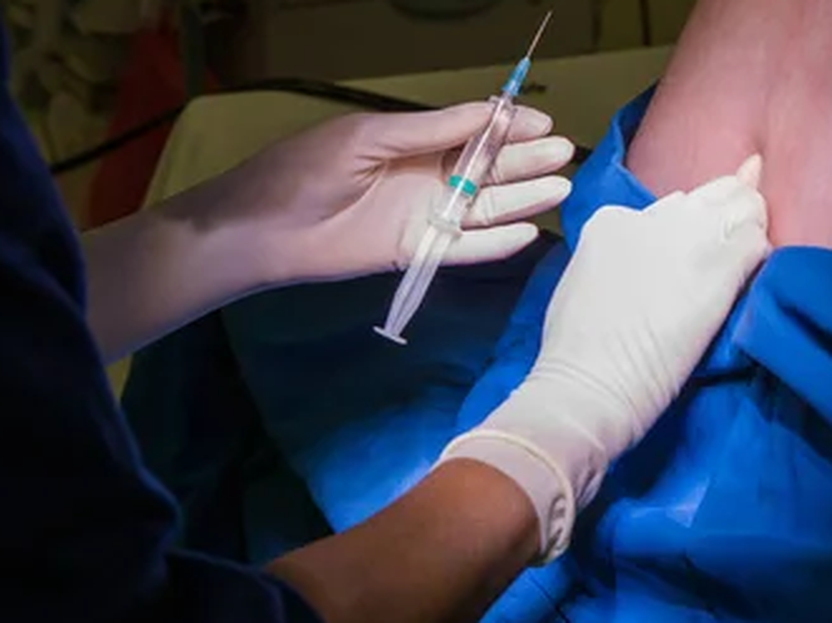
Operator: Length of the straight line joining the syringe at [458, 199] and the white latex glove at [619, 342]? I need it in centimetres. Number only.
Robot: 13.6
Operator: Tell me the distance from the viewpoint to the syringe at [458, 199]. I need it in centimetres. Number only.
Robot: 108.5
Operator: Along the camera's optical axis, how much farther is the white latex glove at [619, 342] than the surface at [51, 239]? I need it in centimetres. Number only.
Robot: 21.9
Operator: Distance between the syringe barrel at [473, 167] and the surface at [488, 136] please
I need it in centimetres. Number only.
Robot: 1.6
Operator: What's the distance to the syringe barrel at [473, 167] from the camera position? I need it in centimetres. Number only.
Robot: 109.0
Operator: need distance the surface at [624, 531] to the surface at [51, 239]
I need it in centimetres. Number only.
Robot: 28.8
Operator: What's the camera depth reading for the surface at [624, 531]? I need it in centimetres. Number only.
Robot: 95.6
